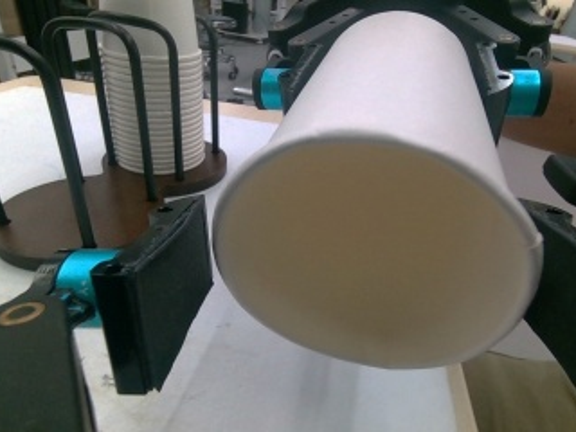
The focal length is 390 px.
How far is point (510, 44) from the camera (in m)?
0.13
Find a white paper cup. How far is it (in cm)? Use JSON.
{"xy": [378, 238], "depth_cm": 8.9}
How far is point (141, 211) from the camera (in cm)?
28.1
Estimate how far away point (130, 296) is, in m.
0.07
